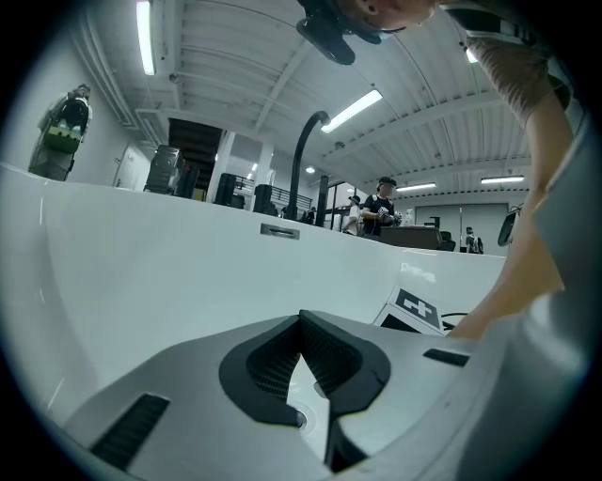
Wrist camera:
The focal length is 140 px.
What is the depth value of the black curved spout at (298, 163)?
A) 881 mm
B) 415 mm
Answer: B) 415 mm
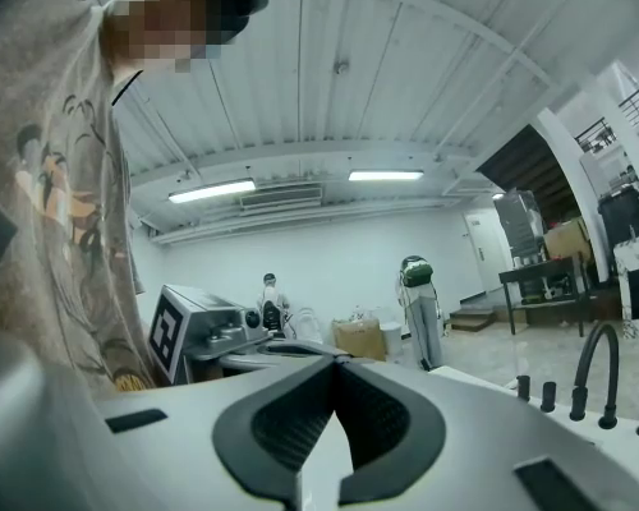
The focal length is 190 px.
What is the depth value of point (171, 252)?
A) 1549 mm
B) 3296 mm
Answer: B) 3296 mm
